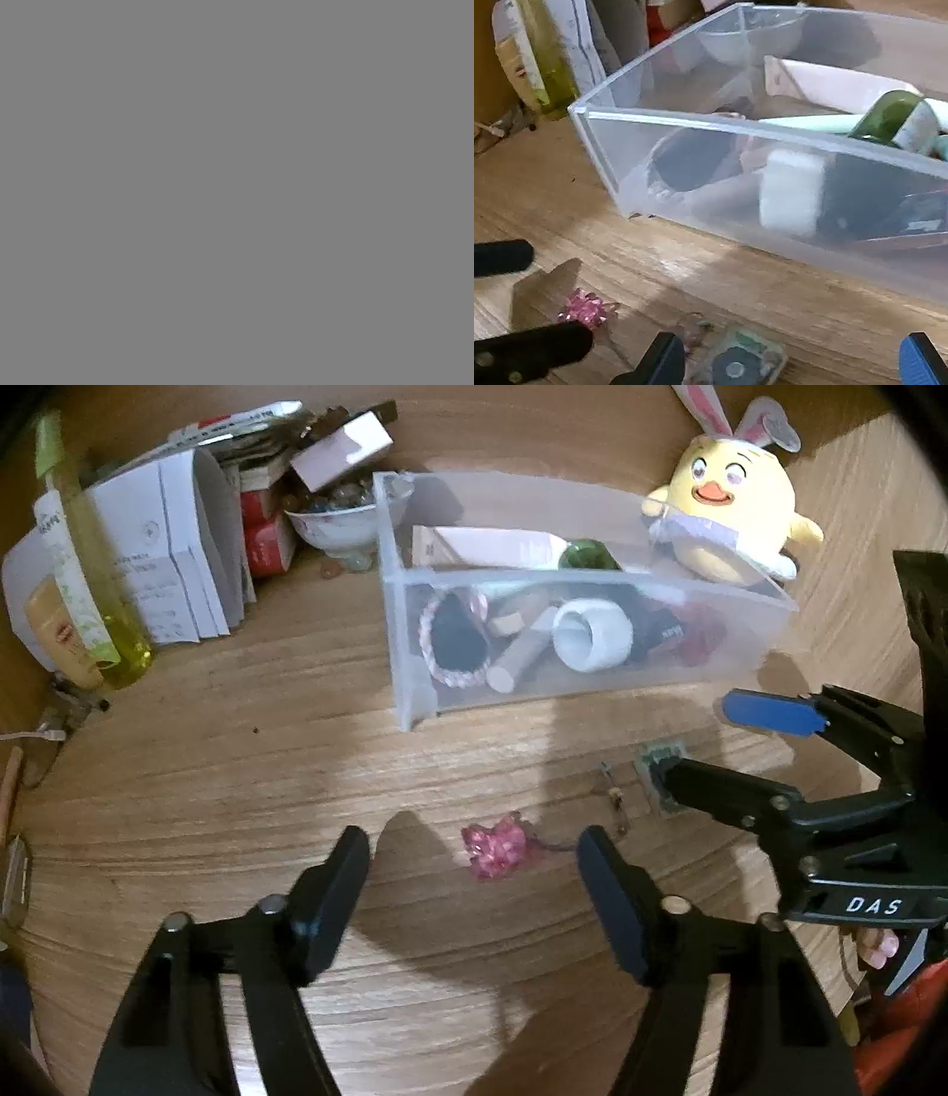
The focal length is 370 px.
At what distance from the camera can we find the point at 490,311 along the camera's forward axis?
0.20 m

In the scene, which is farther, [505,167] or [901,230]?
[505,167]

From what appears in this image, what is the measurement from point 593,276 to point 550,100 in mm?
248

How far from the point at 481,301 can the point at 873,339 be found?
0.23 m

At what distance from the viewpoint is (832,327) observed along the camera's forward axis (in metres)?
0.14

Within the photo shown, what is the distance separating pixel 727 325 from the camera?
152 millimetres

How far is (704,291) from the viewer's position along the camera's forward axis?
16.9cm

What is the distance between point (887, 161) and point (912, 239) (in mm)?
35

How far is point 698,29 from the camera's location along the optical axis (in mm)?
229

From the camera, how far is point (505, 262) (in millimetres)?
180

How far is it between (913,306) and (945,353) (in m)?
0.03

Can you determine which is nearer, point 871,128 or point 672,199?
point 871,128

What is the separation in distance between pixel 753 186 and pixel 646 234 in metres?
0.09

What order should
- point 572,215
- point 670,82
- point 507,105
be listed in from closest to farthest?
point 670,82 → point 572,215 → point 507,105

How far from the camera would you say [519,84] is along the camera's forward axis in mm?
374

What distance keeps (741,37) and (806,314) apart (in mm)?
208

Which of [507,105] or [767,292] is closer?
[767,292]

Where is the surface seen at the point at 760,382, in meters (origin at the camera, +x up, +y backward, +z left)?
(-0.067, -0.119, -0.016)

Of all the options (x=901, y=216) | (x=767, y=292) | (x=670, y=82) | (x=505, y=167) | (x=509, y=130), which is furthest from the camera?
(x=509, y=130)

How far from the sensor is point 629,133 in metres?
0.16

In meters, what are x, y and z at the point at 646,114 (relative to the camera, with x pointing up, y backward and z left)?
(0.032, -0.148, 0.027)

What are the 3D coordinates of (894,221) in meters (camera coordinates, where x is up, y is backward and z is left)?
(-0.009, -0.114, -0.061)

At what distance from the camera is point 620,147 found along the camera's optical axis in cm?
17.5
